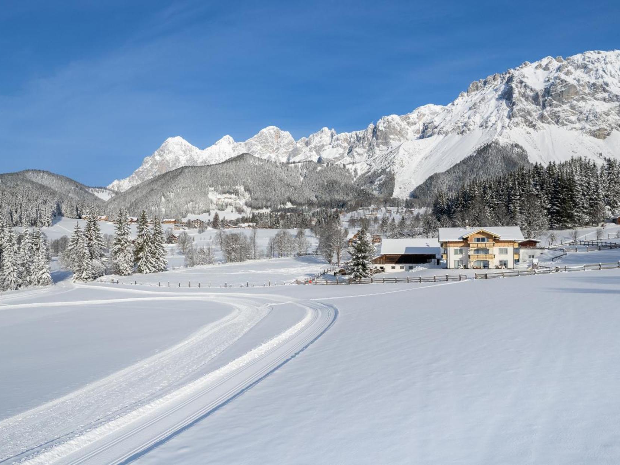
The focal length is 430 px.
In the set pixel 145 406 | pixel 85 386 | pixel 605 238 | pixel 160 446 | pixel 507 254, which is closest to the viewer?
pixel 160 446

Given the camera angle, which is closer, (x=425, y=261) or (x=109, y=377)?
(x=109, y=377)

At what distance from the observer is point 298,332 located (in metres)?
20.7

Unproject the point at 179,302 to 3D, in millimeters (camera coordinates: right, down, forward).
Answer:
(-11809, 6281, 38094)

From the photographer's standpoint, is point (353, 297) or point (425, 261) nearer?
point (353, 297)

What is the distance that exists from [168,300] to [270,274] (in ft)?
104

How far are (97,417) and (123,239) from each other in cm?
6559

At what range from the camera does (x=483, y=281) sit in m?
39.4

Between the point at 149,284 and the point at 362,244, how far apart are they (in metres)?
29.9

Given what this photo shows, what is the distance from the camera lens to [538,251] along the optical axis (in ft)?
222

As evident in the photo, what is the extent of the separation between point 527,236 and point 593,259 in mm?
26775

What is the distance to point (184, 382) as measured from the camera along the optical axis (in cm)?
1257

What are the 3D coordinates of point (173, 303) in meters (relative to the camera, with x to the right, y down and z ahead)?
(-12.08, 6.24, 37.24)

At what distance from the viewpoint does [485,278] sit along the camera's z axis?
1767 inches

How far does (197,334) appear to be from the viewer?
20.7m

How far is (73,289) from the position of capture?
51.9 metres

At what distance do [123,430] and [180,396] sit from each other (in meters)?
2.27

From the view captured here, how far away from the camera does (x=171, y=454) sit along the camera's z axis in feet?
25.4

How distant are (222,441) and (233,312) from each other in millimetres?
21443

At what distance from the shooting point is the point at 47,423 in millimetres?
9772

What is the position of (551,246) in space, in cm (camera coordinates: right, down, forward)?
(3940, 227, 7219)

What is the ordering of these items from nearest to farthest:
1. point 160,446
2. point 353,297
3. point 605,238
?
point 160,446, point 353,297, point 605,238
